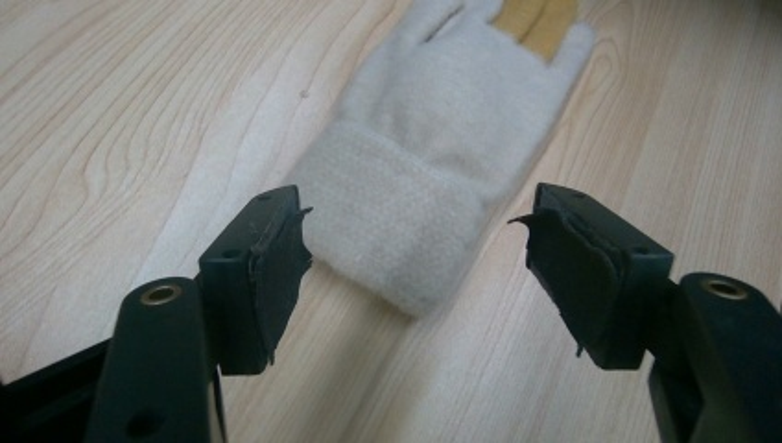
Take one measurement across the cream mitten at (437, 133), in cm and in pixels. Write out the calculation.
Real span ≈ 8.5 cm
Opposite edges: (351, 81), (520, 184)
Span in the image = √((520 − 351)² + (184 − 81)²) = 198 px
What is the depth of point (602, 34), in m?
0.224
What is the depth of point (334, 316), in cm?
15.1
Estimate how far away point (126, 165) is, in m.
0.160
